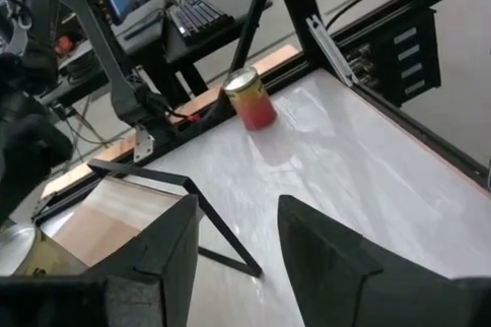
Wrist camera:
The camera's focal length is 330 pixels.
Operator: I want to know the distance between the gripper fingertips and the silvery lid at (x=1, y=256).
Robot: About 0.211 m.
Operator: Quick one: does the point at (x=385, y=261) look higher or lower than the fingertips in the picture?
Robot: Lower.
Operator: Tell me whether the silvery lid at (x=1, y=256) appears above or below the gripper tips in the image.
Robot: Below.
